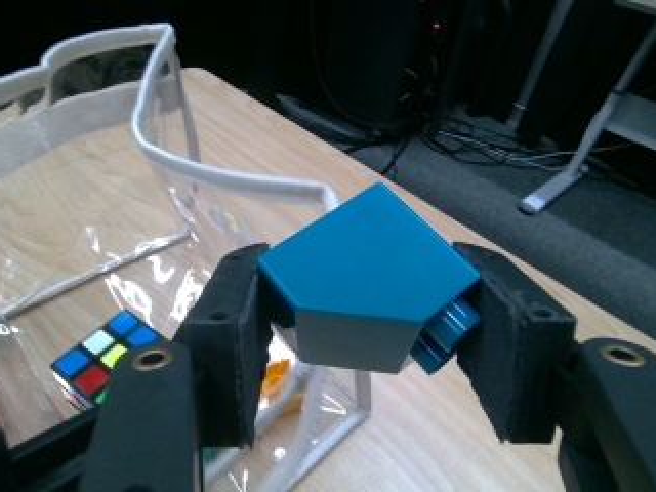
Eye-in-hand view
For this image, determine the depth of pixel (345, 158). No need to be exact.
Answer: About 23 in from the camera.
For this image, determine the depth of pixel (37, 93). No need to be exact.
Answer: About 9 in from the camera.
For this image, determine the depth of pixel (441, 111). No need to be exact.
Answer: About 67 in from the camera.
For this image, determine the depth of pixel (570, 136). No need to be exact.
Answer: About 81 in from the camera.
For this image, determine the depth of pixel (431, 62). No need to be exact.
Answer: About 76 in from the camera.
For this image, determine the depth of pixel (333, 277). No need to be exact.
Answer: About 3 in from the camera.
